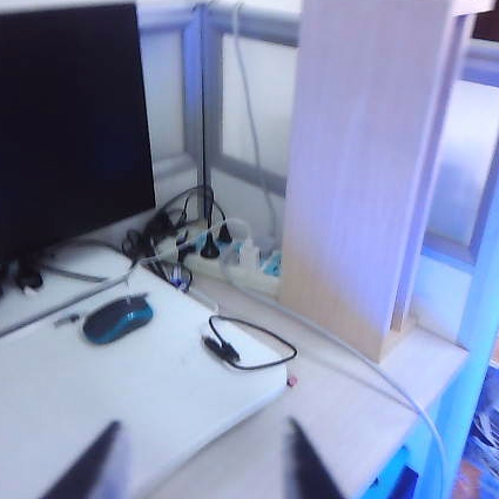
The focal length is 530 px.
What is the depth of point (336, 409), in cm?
72.6
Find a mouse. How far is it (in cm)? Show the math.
Position in the image: (121, 316)
Edges: (85, 334), (146, 303)
Apparent size = sqrt((146 - 85)^2 + (334 - 303)^2) = 68 px
True size: about 9.2 cm
Depth = focal length * true size / apparent size = 530 * 9.2 / 68 = 71.7 cm
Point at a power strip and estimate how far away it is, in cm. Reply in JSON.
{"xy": [257, 272], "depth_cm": 94.1}
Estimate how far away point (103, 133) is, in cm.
77.9
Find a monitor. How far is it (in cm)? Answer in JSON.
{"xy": [8, 129], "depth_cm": 67.9}
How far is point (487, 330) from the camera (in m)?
0.803
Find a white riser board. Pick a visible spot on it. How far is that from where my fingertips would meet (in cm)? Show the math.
Where the fingertips would meet: pixel (203, 432), depth: about 9.5 cm
White riser board: pixel (379, 53), depth: about 63.7 cm
Forward = object depth - fingertip depth = 63.7 - 9.5 = 54.2 cm
Right of the fingertips: about 15.8 cm
Down from the fingertips: about -23.5 cm
Distance = sqrt(forward^2 + right^2 + down^2) = sqrt(54.2^2 + 15.8^2 + (-23.5)^2) = 61.2 cm
